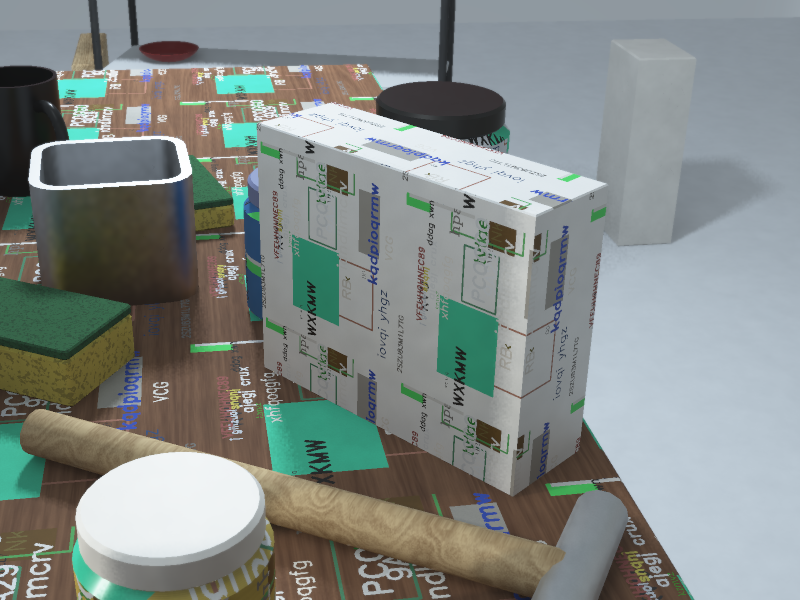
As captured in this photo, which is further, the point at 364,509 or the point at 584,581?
the point at 364,509

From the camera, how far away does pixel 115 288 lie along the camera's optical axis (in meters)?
0.776

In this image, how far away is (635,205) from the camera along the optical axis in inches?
115.23

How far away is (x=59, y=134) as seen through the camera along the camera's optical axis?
0.922 metres

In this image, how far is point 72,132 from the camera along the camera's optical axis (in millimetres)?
1118

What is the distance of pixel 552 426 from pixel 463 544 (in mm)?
105

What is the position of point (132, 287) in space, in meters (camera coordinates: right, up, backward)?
(-0.182, 0.009, -0.779)

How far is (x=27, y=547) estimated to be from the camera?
0.550 meters

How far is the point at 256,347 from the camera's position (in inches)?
28.96

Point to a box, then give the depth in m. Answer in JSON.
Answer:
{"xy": [430, 286], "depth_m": 0.588}

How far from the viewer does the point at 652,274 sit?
9.259 feet

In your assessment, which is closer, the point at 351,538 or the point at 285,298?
the point at 351,538

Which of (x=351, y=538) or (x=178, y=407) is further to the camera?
(x=178, y=407)

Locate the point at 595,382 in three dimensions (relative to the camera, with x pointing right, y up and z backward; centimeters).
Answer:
(40.0, -16.9, -233.8)

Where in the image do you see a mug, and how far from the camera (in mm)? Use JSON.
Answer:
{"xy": [26, 122], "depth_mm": 936}

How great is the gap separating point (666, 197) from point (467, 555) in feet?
8.289

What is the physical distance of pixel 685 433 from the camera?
2.173m

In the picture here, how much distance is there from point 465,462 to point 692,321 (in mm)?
2083

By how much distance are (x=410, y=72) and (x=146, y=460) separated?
193.1cm
